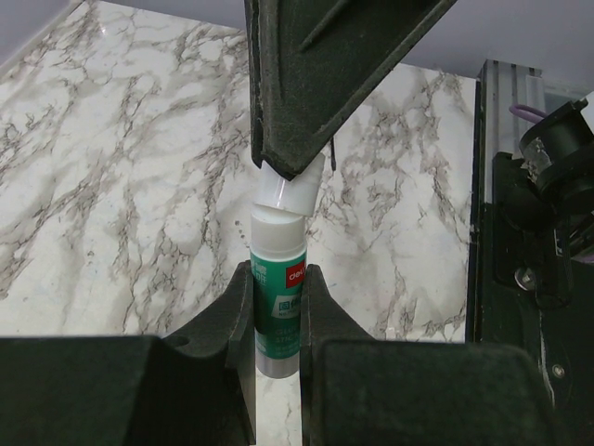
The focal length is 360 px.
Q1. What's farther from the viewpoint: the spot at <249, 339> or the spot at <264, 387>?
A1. Farther: the spot at <264, 387>

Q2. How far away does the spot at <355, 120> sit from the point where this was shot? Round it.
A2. 21 inches, roughly.

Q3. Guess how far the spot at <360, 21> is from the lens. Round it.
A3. Looks like 4 inches.

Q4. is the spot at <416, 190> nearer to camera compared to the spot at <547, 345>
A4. No.

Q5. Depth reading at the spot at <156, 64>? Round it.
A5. Approximately 23 inches.

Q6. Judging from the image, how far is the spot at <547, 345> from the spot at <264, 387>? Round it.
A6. Somewhere around 12 inches.

